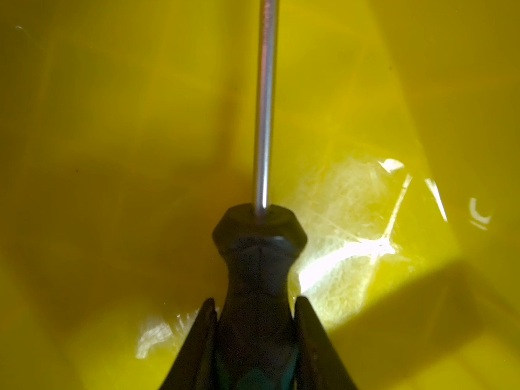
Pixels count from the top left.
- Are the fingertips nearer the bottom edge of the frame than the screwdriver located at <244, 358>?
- No.
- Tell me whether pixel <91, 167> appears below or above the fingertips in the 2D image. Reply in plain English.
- Pixel <91, 167> appears above the fingertips in the 2D image.
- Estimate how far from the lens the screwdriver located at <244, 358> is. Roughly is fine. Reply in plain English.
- 7 centimeters.
